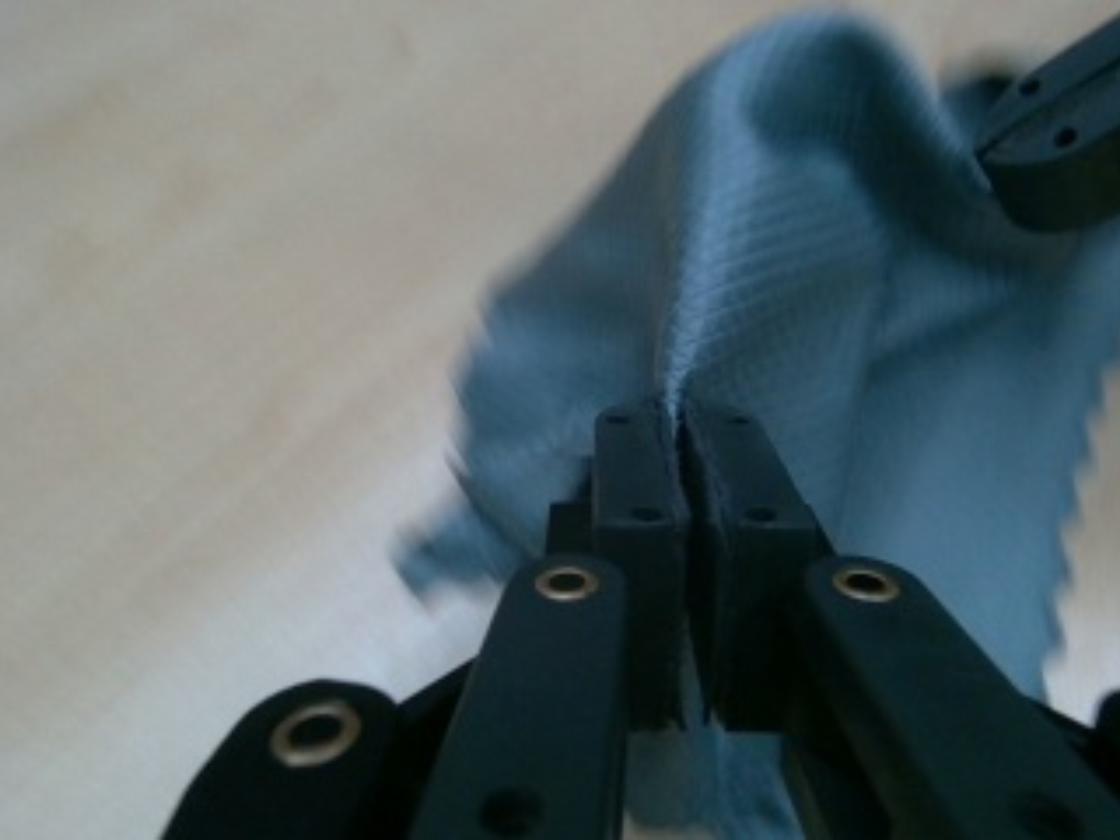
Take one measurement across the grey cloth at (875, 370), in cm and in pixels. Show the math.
True span ≈ 12.8 cm
Endpoints: (526, 273), (1086, 429)
Span in the image = √((1086 − 526)² + (429 − 273)²) = 581 px
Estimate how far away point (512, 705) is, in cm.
5.6
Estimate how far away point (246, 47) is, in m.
0.26
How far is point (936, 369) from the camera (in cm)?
16.5
